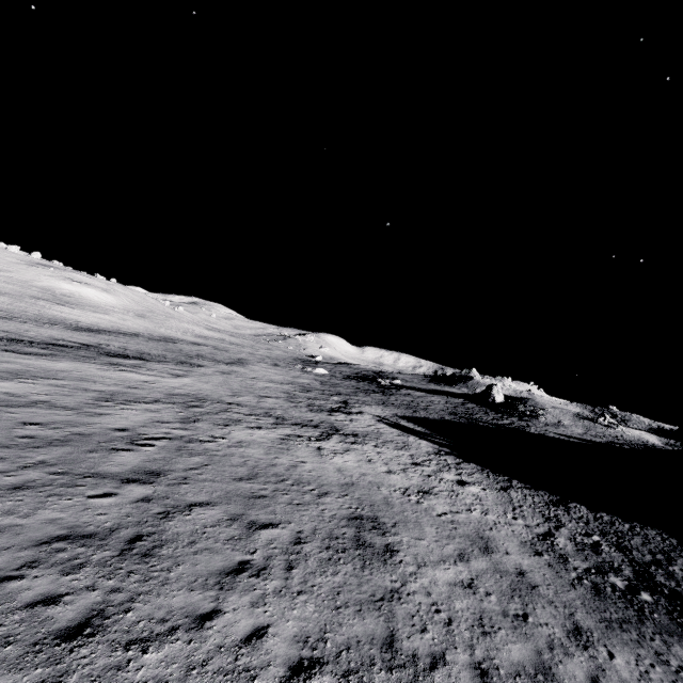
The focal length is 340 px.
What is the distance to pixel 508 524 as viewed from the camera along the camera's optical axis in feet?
54.7

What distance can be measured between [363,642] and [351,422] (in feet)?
79.5

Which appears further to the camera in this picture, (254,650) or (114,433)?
(114,433)

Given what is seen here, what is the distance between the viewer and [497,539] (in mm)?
14750

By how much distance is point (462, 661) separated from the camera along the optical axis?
7844mm

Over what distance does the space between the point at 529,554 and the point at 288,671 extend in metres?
11.9

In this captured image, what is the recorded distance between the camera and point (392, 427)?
33.7 metres

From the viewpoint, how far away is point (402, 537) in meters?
12.8

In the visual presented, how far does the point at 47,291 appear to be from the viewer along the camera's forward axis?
212 feet

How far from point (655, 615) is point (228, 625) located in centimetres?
1446

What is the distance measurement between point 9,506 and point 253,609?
22.9ft

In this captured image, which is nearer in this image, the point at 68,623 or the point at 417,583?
the point at 68,623

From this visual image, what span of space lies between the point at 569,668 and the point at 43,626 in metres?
11.6

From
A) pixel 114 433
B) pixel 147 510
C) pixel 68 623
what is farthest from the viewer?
pixel 114 433

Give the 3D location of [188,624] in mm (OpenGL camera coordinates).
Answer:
(-3099, -5733, -6910)

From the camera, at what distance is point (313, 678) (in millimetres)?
6504

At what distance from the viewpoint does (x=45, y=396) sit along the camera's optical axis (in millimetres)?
17375

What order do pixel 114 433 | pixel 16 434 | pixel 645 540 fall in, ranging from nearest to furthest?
1. pixel 16 434
2. pixel 114 433
3. pixel 645 540

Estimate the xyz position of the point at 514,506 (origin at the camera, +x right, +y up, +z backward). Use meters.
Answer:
(9.85, -9.37, -19.41)

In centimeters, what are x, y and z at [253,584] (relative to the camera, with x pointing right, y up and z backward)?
(-219, -603, -848)

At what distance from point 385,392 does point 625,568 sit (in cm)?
4570

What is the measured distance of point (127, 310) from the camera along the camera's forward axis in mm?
78062
